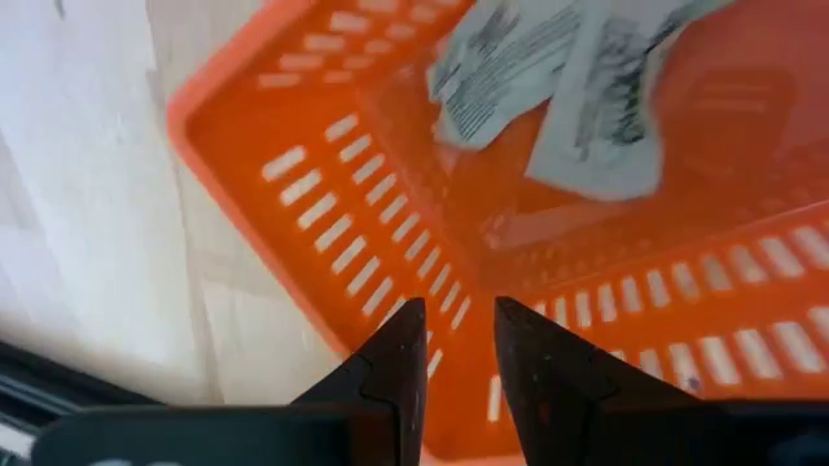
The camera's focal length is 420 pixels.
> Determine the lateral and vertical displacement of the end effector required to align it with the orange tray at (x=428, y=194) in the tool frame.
7 mm left; 23 mm up
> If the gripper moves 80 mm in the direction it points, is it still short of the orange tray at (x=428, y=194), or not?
no
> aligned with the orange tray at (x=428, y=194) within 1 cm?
no
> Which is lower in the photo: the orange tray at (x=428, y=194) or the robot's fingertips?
the robot's fingertips
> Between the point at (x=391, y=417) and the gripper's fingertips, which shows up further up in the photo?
the gripper's fingertips
